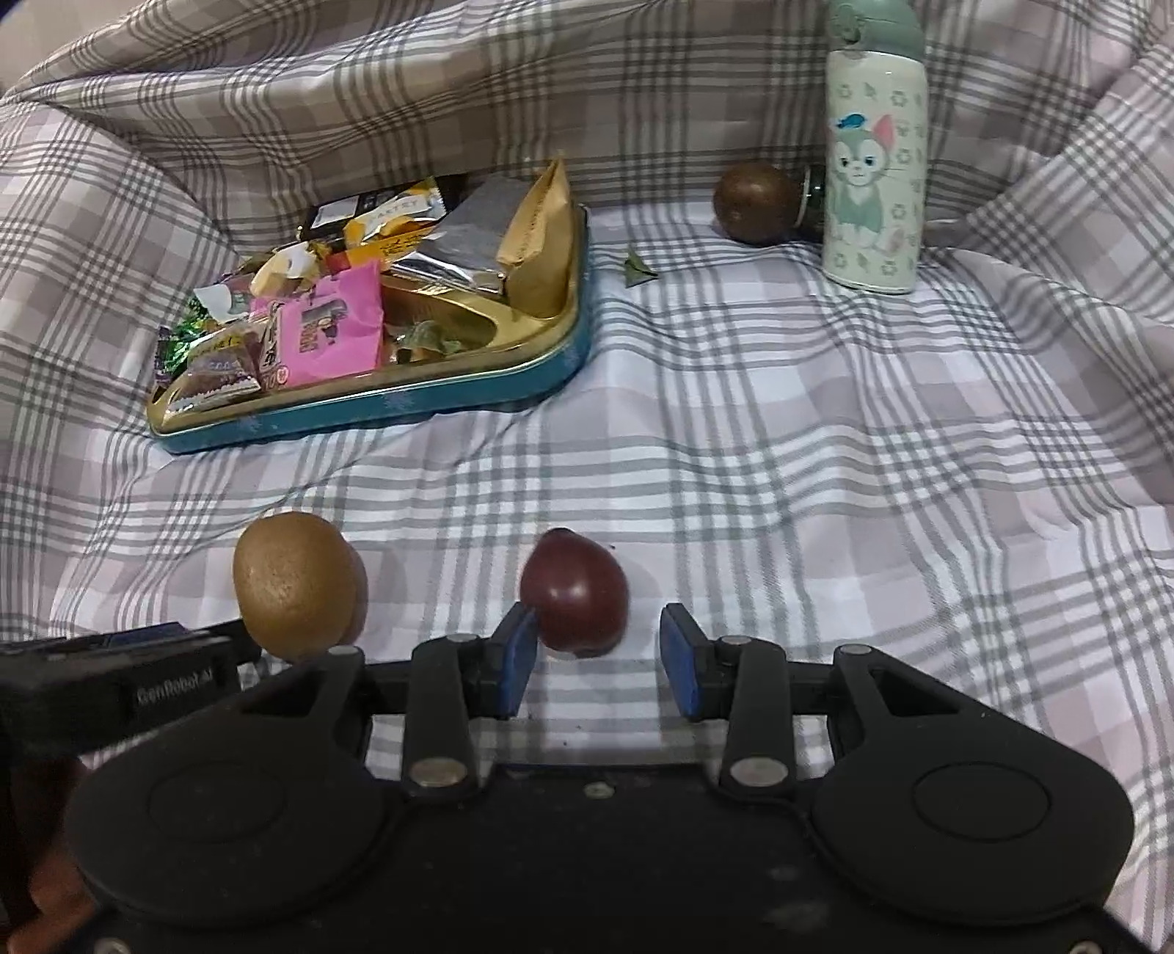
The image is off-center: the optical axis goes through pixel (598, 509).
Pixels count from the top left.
What is the camera-relative position of the kiwi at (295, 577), in centimetres, with the axes x right, y down, z forward? Answer: (-11.1, 3.3, 17.4)
Output the position of the white cat-print bottle relative to the camera: x, y, z in centimetres, axes x right, y down, z forward. Answer: (15.4, -19.5, 23.4)
